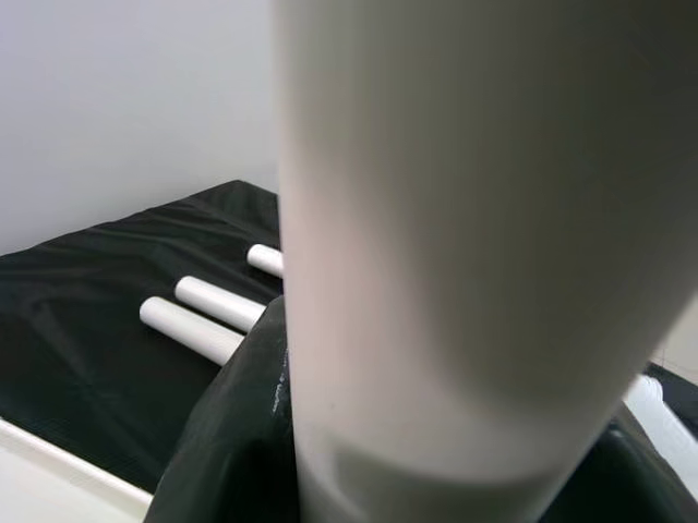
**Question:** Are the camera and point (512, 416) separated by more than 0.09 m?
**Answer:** No.

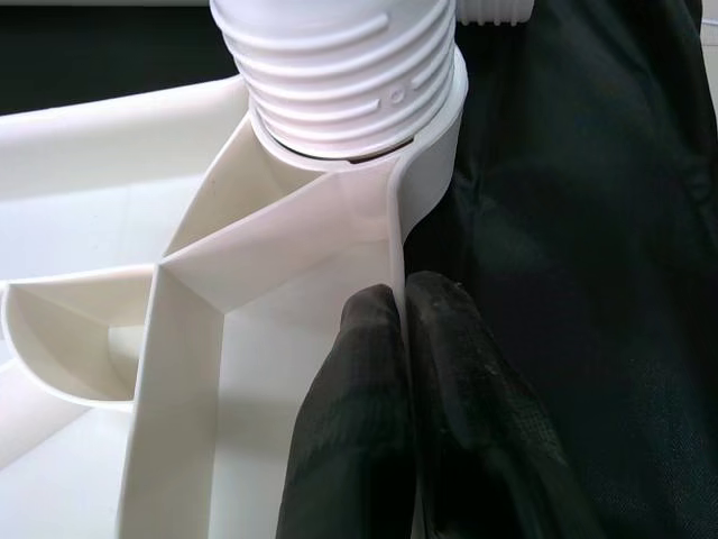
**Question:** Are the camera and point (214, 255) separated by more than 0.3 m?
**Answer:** No.

